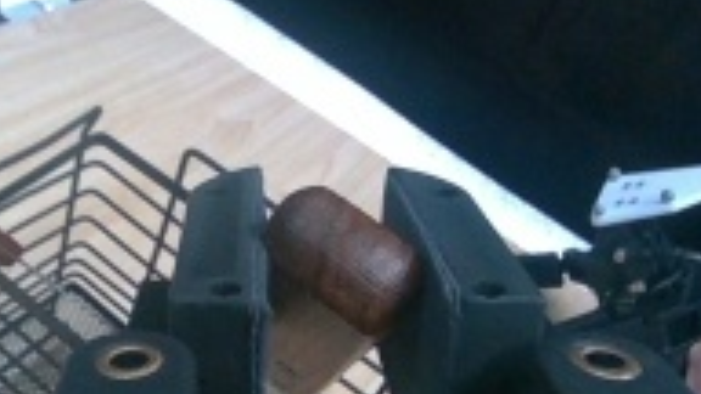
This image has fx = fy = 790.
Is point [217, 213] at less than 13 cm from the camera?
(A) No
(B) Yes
B
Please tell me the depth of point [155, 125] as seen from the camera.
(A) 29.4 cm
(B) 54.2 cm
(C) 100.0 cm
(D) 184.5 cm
B
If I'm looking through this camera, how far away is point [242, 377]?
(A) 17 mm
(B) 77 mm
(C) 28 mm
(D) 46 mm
B
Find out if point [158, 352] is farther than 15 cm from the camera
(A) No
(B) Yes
A
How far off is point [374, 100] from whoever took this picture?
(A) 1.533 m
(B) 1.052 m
A
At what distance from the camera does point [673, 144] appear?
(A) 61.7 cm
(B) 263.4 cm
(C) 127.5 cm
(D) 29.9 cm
C
